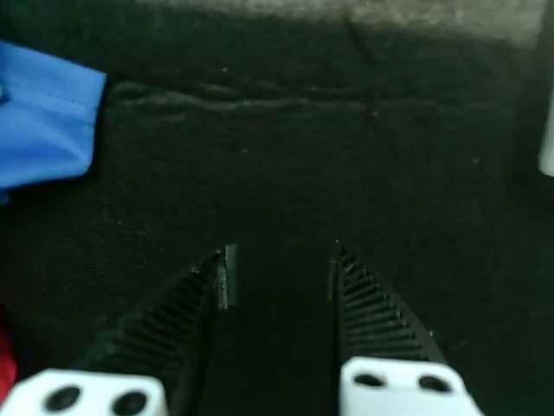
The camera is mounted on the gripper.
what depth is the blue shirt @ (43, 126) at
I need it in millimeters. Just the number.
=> 165
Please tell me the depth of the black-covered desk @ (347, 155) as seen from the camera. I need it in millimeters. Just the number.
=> 176
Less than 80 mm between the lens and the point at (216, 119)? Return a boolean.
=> false
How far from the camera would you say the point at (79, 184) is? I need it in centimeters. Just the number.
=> 17.9
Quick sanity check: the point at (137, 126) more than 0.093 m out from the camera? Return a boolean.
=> true
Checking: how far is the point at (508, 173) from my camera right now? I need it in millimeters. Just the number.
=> 179
